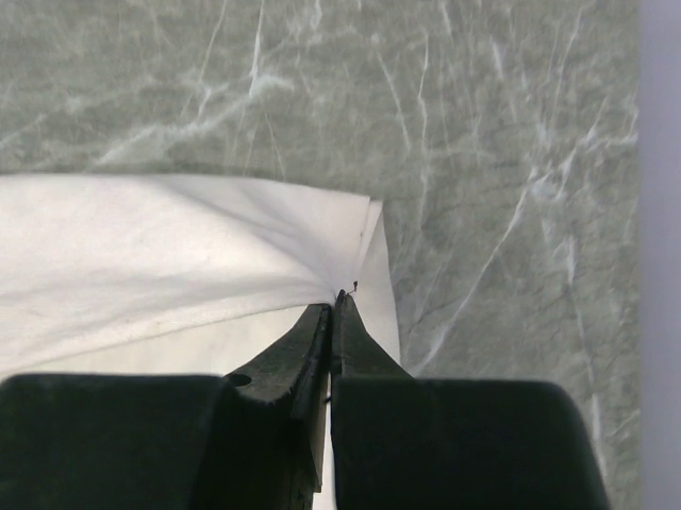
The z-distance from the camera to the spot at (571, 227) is 27 cm.
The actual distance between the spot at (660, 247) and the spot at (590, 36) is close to 15 cm.
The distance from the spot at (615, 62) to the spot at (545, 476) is 33 cm.
